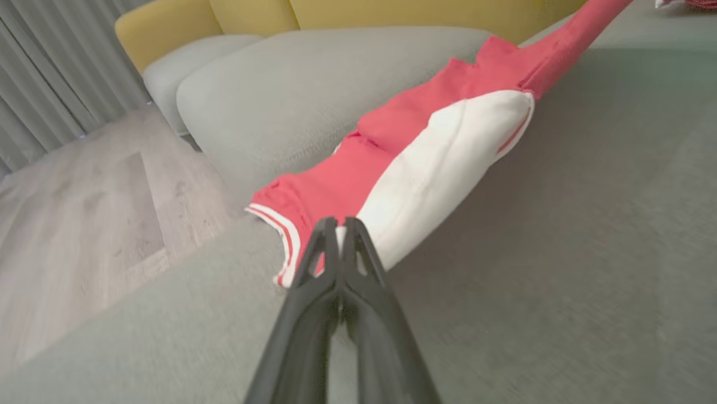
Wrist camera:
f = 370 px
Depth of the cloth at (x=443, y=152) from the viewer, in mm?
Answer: 142 millimetres
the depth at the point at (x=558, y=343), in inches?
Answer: 7.1 inches
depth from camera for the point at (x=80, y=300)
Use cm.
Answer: 100.9 centimetres
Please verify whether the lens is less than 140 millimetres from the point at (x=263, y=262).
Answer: nope
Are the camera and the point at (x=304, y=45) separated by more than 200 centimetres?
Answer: nope
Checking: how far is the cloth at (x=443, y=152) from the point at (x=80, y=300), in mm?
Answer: 1248 millimetres
